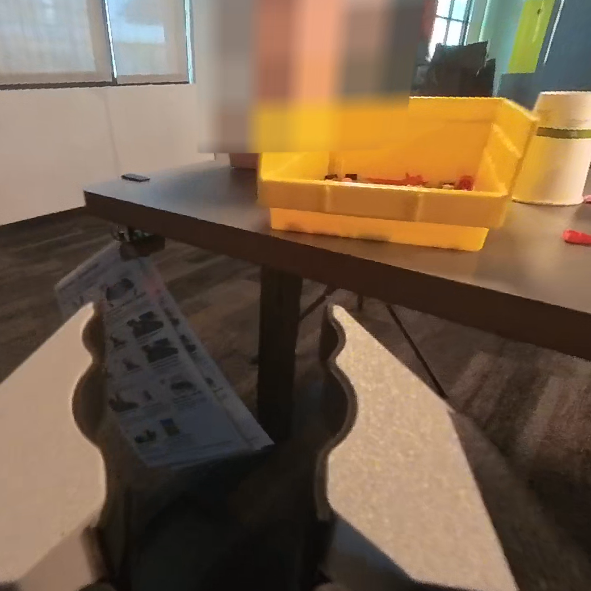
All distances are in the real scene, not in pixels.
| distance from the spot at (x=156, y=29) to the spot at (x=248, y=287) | 8ft. |
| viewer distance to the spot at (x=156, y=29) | 11ft. |
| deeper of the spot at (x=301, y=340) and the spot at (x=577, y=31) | The spot at (x=577, y=31). |
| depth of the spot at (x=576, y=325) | 1ft. |
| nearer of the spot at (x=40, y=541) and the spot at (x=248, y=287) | The spot at (x=40, y=541). |
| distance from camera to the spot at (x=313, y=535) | 3ft. |
